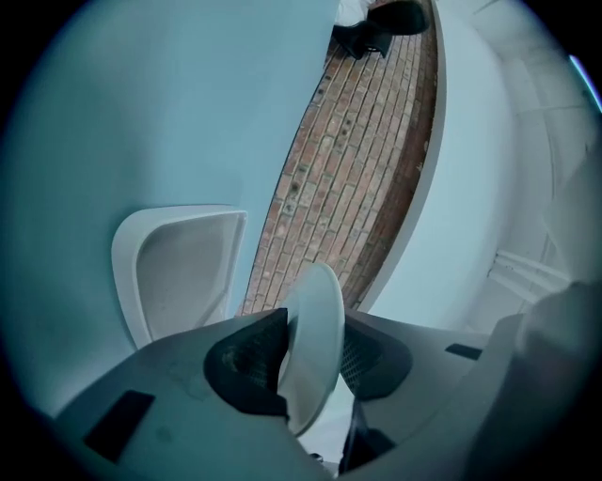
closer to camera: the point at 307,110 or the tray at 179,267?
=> the tray at 179,267
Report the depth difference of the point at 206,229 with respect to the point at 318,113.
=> -15.1 inches
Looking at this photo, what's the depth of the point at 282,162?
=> 22.1 inches
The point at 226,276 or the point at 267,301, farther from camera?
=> the point at 267,301
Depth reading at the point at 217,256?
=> 8.2 inches
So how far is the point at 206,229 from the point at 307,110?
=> 28.1 inches
